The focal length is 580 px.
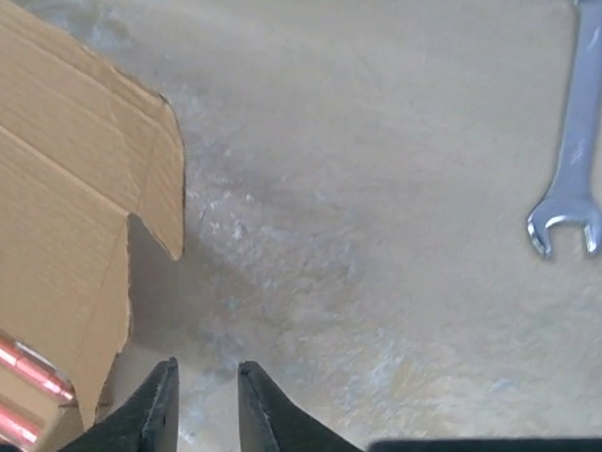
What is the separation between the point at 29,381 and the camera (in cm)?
29.0

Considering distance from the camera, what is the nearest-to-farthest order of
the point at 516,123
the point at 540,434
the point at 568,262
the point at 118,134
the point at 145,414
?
the point at 145,414, the point at 118,134, the point at 540,434, the point at 568,262, the point at 516,123

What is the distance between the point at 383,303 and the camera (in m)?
0.295

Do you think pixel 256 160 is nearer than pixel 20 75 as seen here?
No

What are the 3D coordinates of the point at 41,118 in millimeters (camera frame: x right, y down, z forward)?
(-104, -44, 220)

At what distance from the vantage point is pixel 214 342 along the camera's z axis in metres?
0.296

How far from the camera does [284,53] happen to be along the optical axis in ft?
1.122

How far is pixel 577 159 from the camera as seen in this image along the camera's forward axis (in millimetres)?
303

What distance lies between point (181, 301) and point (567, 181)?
0.663 feet

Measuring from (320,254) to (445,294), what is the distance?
0.212 ft

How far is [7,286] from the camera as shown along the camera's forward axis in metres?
0.245

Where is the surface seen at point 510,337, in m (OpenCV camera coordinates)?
(0.097, 0.053, 0.285)

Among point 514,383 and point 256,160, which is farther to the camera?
point 256,160

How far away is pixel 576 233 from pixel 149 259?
0.708 ft

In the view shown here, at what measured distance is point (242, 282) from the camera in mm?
304

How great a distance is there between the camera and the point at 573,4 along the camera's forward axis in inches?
13.09

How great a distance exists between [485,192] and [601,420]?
0.117m

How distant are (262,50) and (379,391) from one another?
20.3cm

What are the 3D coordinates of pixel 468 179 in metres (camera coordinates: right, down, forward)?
(0.084, -0.024, 0.310)

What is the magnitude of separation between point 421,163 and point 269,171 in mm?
80

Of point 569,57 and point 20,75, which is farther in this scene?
point 569,57

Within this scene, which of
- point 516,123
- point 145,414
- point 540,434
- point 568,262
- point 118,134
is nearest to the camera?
point 145,414

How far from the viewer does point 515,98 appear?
320 mm
